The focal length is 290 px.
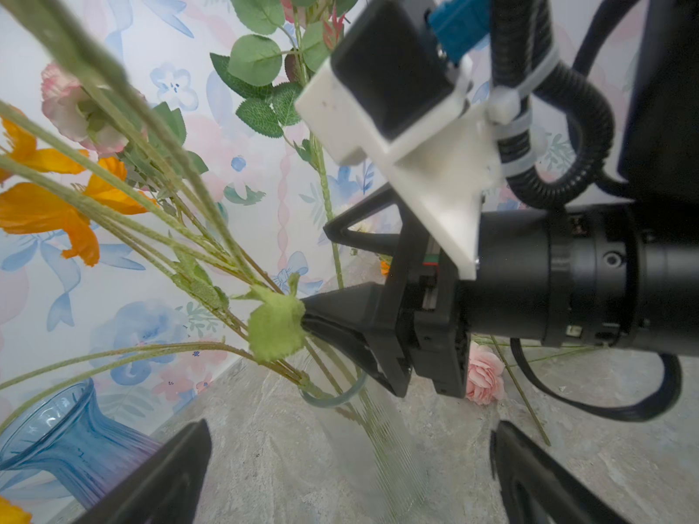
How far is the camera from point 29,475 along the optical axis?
0.472m

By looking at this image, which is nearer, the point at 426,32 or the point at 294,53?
the point at 426,32

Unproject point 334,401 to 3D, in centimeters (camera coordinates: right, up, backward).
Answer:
(-1.2, -10.5, -23.3)

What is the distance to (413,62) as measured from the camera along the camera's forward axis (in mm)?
80

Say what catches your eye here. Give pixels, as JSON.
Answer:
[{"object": "clear glass vase", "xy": [372, 446]}]

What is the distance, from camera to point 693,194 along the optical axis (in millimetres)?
89

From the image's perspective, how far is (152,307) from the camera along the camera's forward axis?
553 mm

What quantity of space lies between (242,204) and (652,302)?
637 mm

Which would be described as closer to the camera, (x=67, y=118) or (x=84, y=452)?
(x=67, y=118)

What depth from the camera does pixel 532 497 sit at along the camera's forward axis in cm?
7.4

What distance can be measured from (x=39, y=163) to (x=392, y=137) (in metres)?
0.188

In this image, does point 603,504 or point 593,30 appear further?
point 593,30

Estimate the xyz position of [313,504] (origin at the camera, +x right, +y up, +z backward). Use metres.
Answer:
(-0.044, -0.283, -0.359)

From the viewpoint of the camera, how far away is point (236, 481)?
418 millimetres

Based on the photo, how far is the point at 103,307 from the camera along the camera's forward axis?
1.658ft

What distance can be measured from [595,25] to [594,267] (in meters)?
0.079

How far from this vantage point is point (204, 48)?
546 millimetres

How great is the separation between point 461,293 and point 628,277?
56 mm
